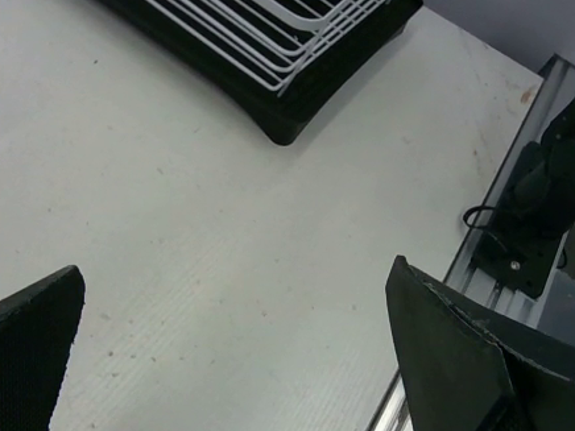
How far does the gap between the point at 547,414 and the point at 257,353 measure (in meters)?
0.340

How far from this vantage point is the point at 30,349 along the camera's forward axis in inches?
4.56

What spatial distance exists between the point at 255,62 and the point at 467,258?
0.926 feet

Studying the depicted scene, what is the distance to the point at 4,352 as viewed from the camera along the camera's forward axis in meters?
0.105

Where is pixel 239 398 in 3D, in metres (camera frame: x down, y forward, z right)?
(0.137, 0.384, -0.036)

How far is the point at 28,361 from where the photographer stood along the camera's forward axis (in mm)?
115

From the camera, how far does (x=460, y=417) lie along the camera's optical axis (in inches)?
4.17

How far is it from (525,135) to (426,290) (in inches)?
22.55

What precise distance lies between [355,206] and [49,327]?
403 mm

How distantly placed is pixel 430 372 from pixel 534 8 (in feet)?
2.381

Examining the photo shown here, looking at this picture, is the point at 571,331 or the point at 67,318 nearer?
the point at 67,318

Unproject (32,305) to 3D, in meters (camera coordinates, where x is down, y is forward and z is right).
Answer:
(0.021, 0.117, -0.060)

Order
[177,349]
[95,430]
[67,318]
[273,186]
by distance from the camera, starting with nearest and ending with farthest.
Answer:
[67,318] < [95,430] < [177,349] < [273,186]

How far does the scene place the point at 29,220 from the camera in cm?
40.9

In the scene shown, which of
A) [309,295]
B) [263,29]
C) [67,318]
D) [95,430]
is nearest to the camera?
[67,318]

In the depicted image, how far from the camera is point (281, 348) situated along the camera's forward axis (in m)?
0.413

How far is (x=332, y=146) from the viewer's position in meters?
0.539

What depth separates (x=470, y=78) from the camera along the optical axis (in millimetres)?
664

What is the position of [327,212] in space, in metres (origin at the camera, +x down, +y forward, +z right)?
(-0.003, 0.494, 0.038)

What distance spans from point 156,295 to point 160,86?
0.227 m

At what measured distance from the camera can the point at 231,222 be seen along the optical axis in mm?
459

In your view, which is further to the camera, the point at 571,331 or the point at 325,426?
the point at 571,331

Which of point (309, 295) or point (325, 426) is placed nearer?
point (325, 426)
